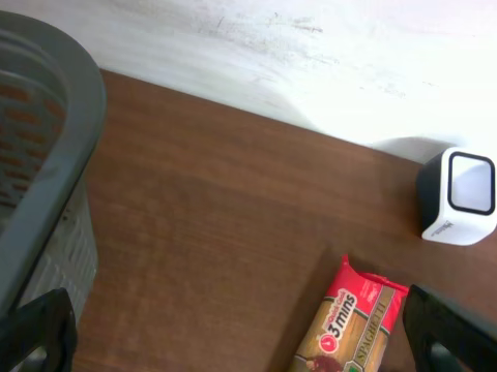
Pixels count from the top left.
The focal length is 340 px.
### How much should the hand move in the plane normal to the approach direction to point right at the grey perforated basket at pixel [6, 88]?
It's 0.162 m to the left and 0.033 m up.

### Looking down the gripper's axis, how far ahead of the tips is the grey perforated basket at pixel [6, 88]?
0.165 m from the fingertips.

